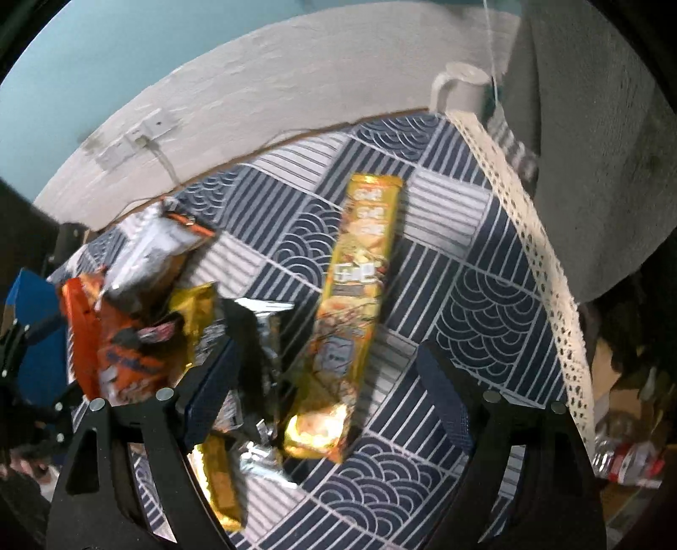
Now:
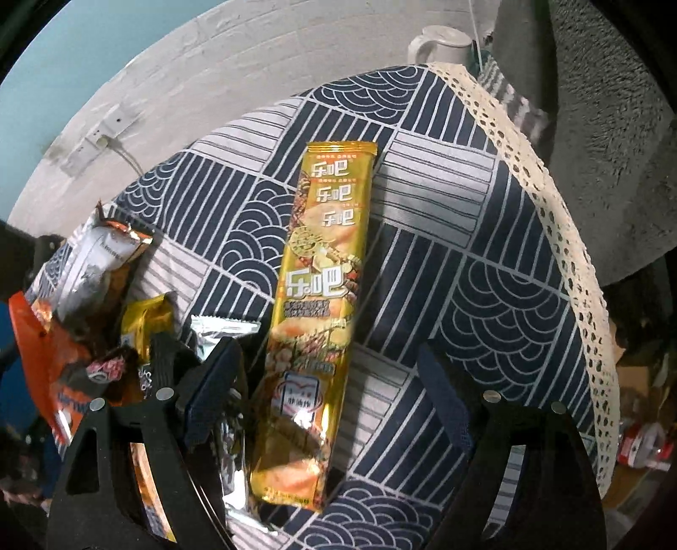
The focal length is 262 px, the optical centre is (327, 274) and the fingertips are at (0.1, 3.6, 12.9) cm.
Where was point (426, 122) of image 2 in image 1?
[440, 162]
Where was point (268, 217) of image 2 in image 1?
[316, 226]
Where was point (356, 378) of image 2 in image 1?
[376, 350]
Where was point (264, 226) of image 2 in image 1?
[313, 233]
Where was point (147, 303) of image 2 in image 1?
[194, 289]
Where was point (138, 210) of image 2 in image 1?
[200, 208]
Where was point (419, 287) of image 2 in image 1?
[427, 284]
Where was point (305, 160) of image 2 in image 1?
[350, 186]
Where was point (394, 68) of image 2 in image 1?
[419, 114]
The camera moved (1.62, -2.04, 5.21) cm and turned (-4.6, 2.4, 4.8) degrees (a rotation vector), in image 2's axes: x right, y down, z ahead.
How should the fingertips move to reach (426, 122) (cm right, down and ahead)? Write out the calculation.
In image 1: (440, 162)
Lens distortion: too large to triangulate
Depth by eye: about 15.3 cm
Right of the camera: about 7.0 cm
Down from the camera: about -10.7 cm
From the fingertips = (right, down, depth) - fingertips = (7.0, -10.7, 15.3) - (0.1, 3.6, 12.9) = (6.9, -14.3, 2.4) cm
Between the fingers? no
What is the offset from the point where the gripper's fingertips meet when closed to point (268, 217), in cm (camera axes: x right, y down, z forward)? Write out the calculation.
In image 1: (316, 226)
Lens distortion: small
Corrected for the turn = (316, 226) rotated by (4.6, -2.4, -4.8) degrees = (300, 205)
Parallax in x = 300 - 268 = 32 px
Pixels from centre = 300 - 327 = -27 px
Depth = (focal length * move right - pixels from centre * move ahead) / parallax = (262 * 1.62 - (-27) * 5.21) / 32 = (424.44 - (-140.67)) / 32 = 565.11 / 32 = 17.7 cm
Right of the camera: about -4.1 cm
Down from the camera: about -4.0 cm
From the fingertips = (right, down, depth) - fingertips = (-4.1, -4.0, 17.7) - (0.1, 3.6, 12.9) = (-4.2, -7.6, 4.8) cm
Between the fingers? no
